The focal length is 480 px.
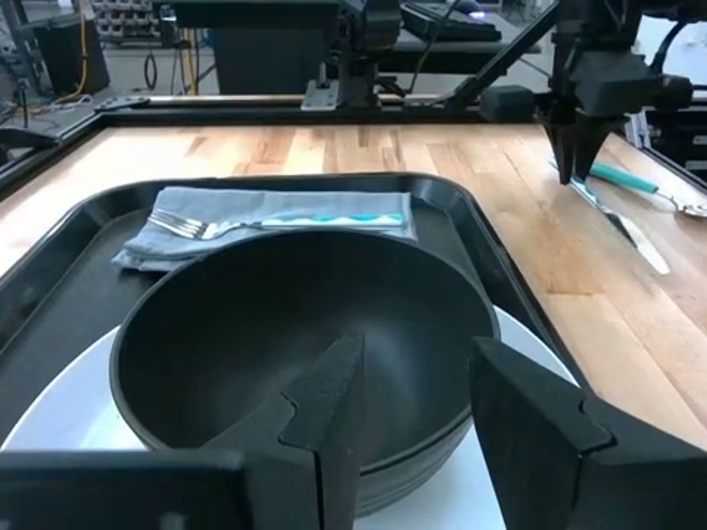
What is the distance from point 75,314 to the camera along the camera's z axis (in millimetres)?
343

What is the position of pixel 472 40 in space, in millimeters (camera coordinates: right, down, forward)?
(235, -444, 932)

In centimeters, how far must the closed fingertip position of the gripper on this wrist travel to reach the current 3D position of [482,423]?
2.2

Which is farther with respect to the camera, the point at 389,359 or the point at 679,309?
the point at 679,309

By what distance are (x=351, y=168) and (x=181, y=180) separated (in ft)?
0.607

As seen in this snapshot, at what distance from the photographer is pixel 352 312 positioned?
26.4 centimetres

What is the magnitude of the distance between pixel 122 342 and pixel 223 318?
64mm

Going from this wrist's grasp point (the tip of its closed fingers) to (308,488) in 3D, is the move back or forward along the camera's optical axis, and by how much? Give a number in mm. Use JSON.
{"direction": "back", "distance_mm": 56}

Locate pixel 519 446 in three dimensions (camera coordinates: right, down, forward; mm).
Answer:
(27, 30, 76)

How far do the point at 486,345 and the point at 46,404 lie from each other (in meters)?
0.219

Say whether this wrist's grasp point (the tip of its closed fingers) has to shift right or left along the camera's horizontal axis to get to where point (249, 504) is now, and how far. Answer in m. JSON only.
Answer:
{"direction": "left", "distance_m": 0.023}

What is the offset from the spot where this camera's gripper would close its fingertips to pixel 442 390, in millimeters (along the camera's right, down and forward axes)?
(26, 38, 108)

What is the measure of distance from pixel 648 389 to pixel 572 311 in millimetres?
75

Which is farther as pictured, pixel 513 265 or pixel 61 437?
pixel 513 265

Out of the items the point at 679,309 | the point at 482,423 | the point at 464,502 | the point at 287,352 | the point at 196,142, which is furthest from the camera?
the point at 196,142

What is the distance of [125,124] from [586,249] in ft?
2.108

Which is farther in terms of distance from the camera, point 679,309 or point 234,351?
point 679,309

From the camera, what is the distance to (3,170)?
1.765 ft

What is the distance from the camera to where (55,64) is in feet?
11.532

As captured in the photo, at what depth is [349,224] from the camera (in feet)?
1.332

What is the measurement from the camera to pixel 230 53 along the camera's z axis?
1.500m

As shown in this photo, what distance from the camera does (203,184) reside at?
1.629 feet

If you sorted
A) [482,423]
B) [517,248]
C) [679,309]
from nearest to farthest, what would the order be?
[482,423] < [679,309] < [517,248]

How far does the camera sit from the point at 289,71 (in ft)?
5.045

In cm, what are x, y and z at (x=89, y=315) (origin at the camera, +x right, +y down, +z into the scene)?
(-18.5, 3.6, 34.1)

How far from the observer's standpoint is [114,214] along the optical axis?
46.9 cm

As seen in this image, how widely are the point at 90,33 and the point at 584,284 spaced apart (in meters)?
4.134
